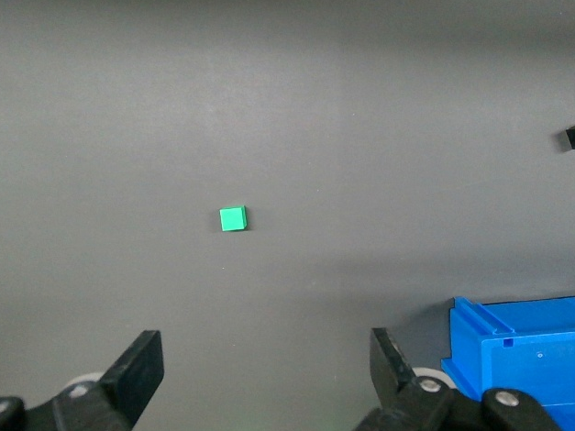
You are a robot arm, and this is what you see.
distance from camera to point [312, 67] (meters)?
0.58
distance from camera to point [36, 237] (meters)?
0.62
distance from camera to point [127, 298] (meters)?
0.63
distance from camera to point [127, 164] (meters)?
0.60
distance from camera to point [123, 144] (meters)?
0.60
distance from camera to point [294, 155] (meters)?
0.59
